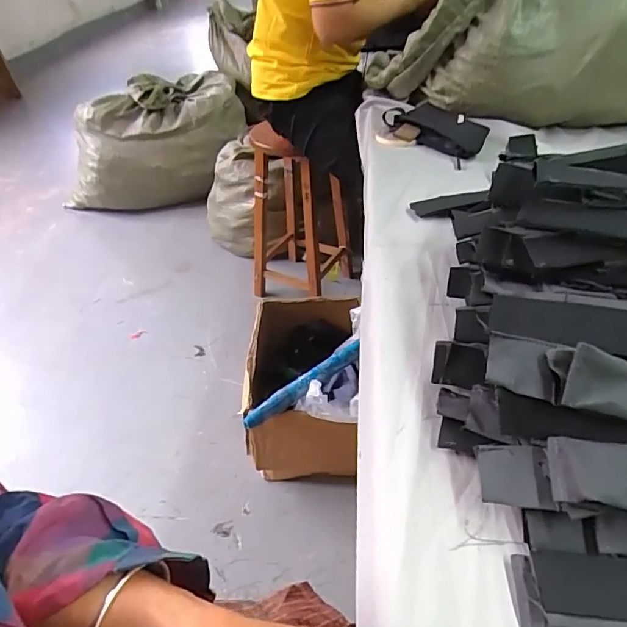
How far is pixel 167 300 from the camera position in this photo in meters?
1.790

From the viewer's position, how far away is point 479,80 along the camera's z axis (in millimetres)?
893

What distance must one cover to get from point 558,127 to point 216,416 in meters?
1.089

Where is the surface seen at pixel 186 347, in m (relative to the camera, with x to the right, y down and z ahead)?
(-0.426, 0.113, 1.566)

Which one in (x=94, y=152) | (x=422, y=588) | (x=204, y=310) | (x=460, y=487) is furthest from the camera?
(x=94, y=152)

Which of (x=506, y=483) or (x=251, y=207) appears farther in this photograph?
(x=251, y=207)

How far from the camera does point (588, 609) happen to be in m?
0.292

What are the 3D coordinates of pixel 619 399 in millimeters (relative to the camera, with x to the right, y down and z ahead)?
(216, 61, 329)

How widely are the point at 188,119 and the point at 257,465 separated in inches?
73.22

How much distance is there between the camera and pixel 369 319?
1.813ft

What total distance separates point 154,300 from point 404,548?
1.596m

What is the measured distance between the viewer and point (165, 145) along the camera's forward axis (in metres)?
2.221

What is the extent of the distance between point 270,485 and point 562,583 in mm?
928

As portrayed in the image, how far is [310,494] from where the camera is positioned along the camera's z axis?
1.141 m

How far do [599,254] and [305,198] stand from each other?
1.179 meters

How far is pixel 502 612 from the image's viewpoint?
30.8 cm

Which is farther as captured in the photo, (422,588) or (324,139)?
(324,139)

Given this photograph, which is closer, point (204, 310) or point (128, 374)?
point (128, 374)

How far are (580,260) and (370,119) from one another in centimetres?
84.4

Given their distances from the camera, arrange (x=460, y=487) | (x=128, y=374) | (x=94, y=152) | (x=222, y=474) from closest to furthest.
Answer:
(x=460, y=487) < (x=222, y=474) < (x=128, y=374) < (x=94, y=152)

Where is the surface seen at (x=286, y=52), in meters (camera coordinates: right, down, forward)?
(-0.066, -0.654, 1.170)

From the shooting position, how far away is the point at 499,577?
322 millimetres

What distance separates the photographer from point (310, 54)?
1204mm
